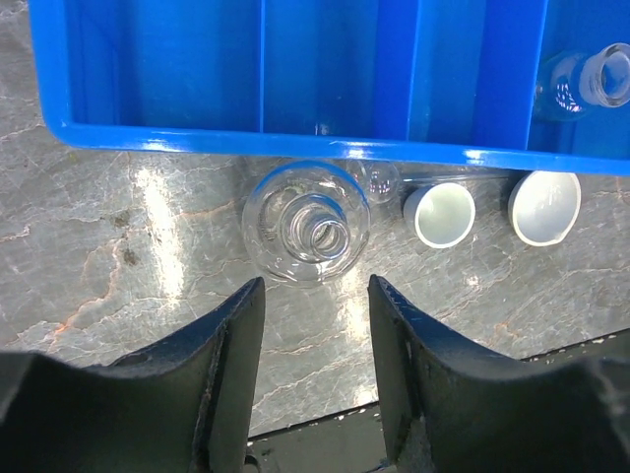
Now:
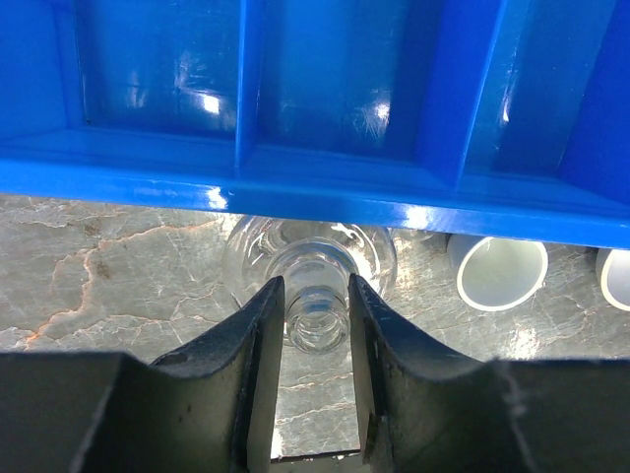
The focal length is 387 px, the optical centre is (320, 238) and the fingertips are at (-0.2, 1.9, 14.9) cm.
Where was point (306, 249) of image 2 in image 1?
[306, 200]
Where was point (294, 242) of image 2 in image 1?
[296, 198]
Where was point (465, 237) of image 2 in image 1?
[415, 196]
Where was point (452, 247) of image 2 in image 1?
[407, 210]
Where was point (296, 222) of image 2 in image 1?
[294, 184]
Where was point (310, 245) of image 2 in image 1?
[308, 197]
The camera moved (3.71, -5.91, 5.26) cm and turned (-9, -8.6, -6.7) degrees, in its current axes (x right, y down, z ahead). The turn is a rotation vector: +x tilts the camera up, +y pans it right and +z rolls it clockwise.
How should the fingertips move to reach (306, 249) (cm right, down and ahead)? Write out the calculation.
Match in image 1: (306, 200)
Lens distortion: small
Without the rotation = (306, 200) rotated by (9, 8.6, 6.7) degrees = (373, 139)
Shift in y = 139 - 249 = -110 px
Pixels from centre = 139 - 238 = -99 px
Depth = (focal length * move down - pixels from centre * move ahead) / shift = (387 * (-5.91) - (-99) * 5.26) / (-110) = (-2287.17 - (-520.74)) / (-110) = -1766.43 / (-110) = 16.1 cm
Right of the camera = (x - centre x) * depth / focal length = (306 - 320) * 16.1 / 387 = -0.6 cm
Down from the camera = (y - centre y) * depth / focal length = (249 - 238) * 16.1 / 387 = 0.5 cm
From the fingertips = (right, down, depth) - fingertips = (-0.6, 0.5, 16.1) - (-0.2, 1.9, 14.9) = (-0.4, -1.4, 1.2) cm
Is that point where the fingertips would close? no
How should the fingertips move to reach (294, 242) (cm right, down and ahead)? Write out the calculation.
Match in image 1: (296, 198)
Lens distortion: small
Without the rotation = (296, 198) rotated by (9, 8.6, 6.7) degrees = (363, 136)
Shift in y = 136 - 242 = -106 px
Pixels from centre = 136 - 238 = -102 px
Depth = (focal length * move down - pixels from centre * move ahead) / shift = (387 * (-5.91) - (-102) * 5.26) / (-106) = (-2287.17 - (-536.52)) / (-106) = -1750.65 / (-106) = 16.5 cm
Right of the camera = (x - centre x) * depth / focal length = (294 - 320) * 16.5 / 387 = -1.1 cm
Down from the camera = (y - centre y) * depth / focal length = (242 - 238) * 16.5 / 387 = 0.2 cm
From the fingertips = (right, down, depth) - fingertips = (-1.1, 0.2, 16.5) - (-0.2, 1.9, 14.9) = (-0.9, -1.7, 1.6) cm
Is that point where the fingertips would close? no
